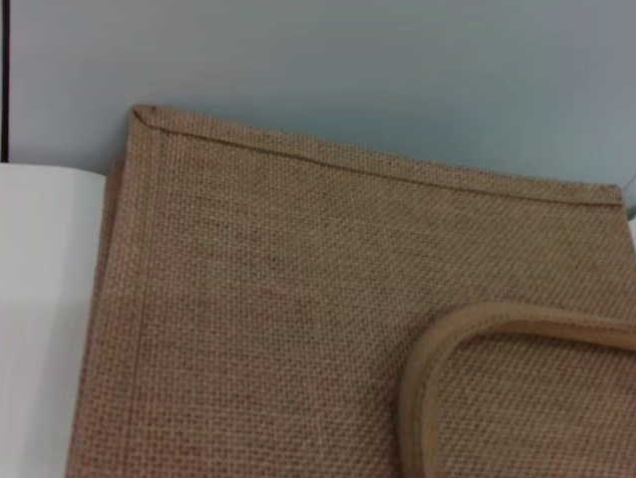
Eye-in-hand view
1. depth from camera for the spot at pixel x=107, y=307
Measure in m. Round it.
It's 0.21 meters away.
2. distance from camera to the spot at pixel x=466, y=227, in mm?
I'd estimate 296 millimeters.
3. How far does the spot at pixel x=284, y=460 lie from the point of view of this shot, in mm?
About 201 millimeters from the camera.
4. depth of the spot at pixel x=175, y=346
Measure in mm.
I'd say 214 millimeters.
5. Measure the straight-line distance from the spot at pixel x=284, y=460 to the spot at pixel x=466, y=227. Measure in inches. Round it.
Best guess: 6 inches.
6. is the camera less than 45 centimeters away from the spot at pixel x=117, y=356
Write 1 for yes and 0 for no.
1
